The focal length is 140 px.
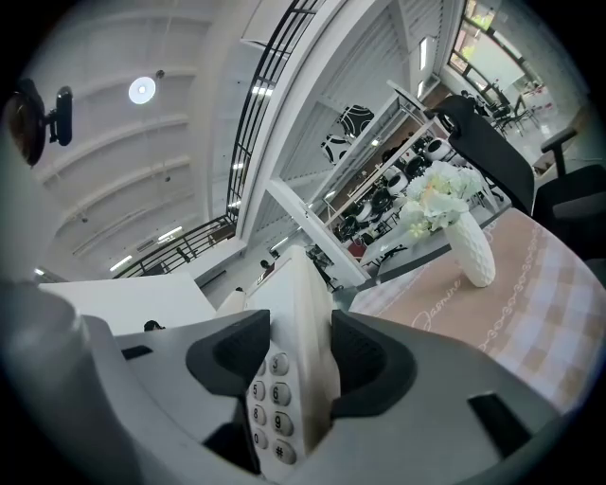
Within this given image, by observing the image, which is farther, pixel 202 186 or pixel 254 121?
pixel 202 186

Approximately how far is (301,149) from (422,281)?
118.88 inches

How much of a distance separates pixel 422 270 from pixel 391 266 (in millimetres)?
2117

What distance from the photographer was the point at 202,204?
18.566 feet

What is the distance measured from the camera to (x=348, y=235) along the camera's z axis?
78.19 inches

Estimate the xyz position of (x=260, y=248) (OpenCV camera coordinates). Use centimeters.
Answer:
(-156.3, 27.7, 540.6)

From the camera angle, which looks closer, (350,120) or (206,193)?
(350,120)

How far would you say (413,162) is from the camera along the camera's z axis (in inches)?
47.96

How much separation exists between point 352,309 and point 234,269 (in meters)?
4.803

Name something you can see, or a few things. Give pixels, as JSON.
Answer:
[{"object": "keypad", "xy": [275, 397]}]

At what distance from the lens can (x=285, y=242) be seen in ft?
19.412

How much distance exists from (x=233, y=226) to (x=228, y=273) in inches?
61.97

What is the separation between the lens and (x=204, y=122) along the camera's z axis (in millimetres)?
2818

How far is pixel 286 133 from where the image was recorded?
1653 millimetres

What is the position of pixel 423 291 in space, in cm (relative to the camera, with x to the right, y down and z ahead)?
(35.8, 14.6, 33.0)

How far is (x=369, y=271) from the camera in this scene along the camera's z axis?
103.52 inches

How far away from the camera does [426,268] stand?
386 millimetres

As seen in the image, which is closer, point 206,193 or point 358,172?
point 206,193
